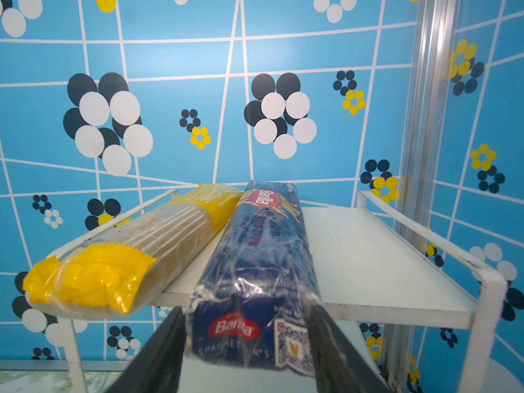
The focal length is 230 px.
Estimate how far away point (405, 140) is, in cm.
39.0
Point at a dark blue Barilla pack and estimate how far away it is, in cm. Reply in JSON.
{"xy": [254, 297], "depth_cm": 9.7}
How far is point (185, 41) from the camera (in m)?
0.38
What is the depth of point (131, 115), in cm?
40.9
